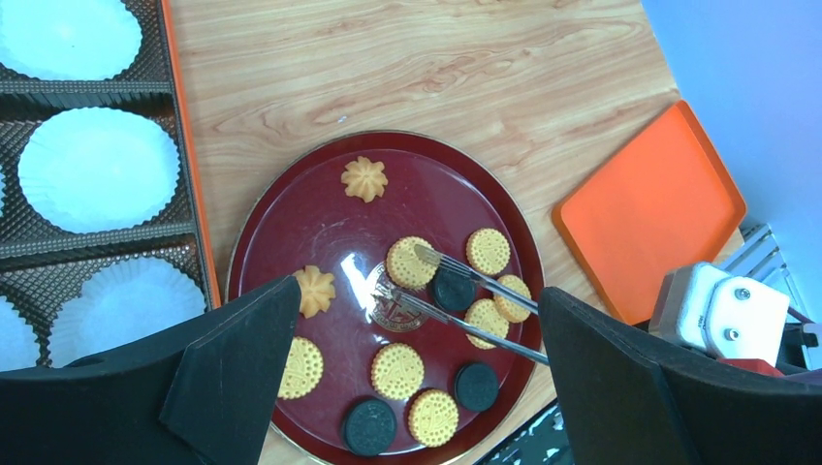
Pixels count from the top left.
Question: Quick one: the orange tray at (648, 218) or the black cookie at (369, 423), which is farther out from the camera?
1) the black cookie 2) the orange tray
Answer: 2

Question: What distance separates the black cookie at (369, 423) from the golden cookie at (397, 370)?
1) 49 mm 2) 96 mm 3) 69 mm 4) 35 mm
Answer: 1

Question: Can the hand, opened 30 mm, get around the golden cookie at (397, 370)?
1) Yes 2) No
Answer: 2

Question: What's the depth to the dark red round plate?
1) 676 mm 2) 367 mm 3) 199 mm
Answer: 2

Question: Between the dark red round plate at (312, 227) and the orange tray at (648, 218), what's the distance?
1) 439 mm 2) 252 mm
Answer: 1

